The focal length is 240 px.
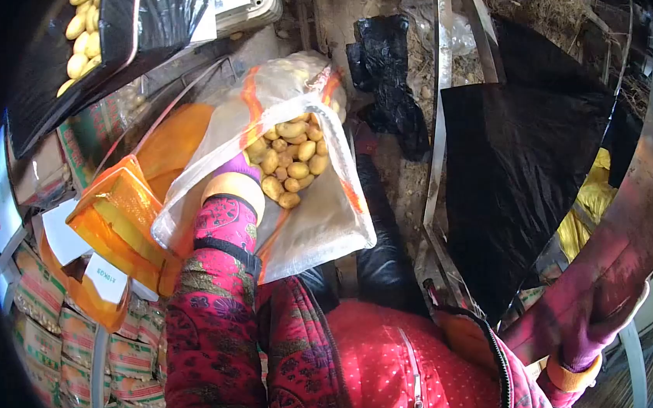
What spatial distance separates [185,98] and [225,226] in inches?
27.86

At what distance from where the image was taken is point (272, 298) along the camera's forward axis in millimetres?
392

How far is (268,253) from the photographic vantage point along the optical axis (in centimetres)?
40.7

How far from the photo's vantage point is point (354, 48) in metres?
0.640

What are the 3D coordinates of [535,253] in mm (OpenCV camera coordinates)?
(327, 75, 262)

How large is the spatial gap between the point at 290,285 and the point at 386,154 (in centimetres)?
69.6

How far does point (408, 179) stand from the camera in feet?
3.344

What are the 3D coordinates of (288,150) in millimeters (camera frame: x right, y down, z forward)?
(-91, -125, 547)

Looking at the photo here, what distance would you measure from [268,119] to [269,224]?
0.331 metres

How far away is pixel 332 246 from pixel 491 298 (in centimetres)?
36.6

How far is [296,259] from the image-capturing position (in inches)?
13.66

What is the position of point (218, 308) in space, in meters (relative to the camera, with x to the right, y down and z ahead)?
(-0.121, 0.111, 0.224)

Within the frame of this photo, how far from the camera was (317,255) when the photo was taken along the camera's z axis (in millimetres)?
328

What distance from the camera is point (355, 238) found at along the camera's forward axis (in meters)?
0.296

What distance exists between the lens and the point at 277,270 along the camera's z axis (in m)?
0.362

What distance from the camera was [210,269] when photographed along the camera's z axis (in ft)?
0.818
